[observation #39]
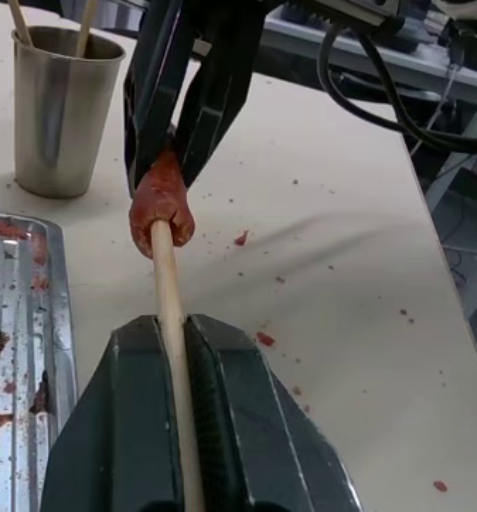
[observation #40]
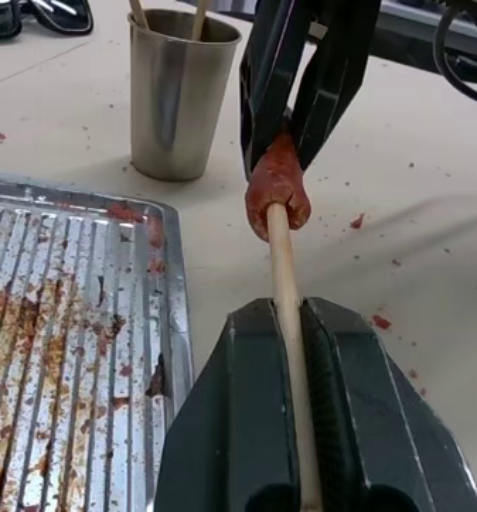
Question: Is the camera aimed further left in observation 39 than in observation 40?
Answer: No

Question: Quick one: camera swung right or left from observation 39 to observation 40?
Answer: Left

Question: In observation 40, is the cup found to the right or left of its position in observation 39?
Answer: Right

